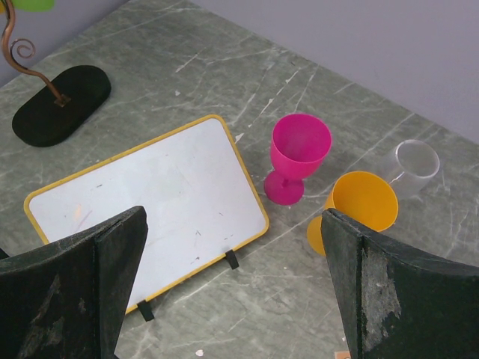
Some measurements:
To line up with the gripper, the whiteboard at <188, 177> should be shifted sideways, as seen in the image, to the right.
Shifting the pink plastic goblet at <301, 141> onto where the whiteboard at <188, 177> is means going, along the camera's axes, 17.3 centimetres left, 5.6 centimetres down and 1.4 centimetres back.
